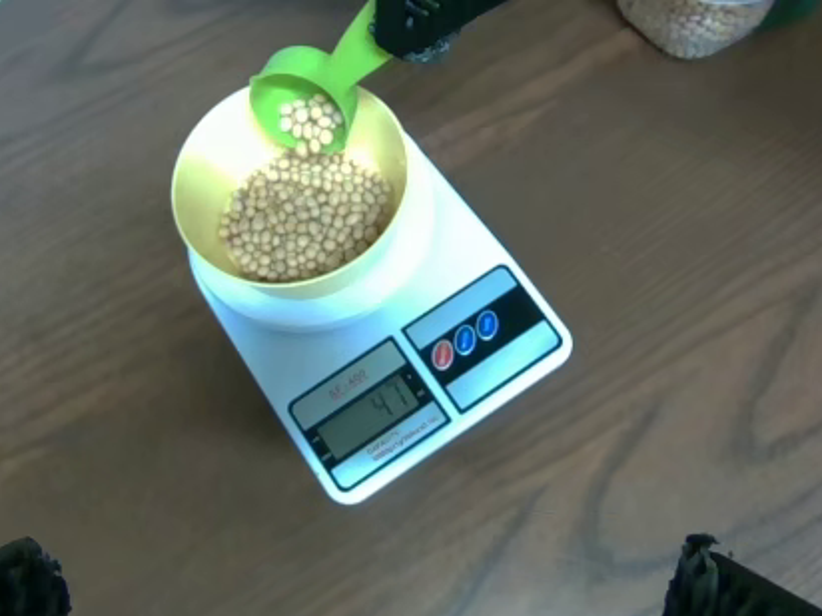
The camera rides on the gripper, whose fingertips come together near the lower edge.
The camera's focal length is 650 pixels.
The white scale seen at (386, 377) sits 24.8 centimetres from the gripper's fingertips.
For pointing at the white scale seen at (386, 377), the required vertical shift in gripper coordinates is down.
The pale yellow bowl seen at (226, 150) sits 30.0 centimetres from the gripper's fingertips.
